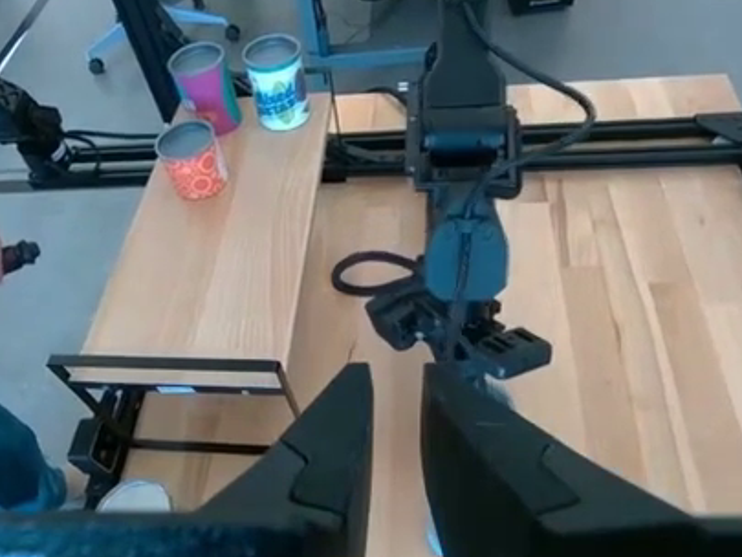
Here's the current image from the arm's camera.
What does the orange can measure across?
0.06 metres
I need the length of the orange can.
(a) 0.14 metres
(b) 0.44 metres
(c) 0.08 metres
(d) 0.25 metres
(c)
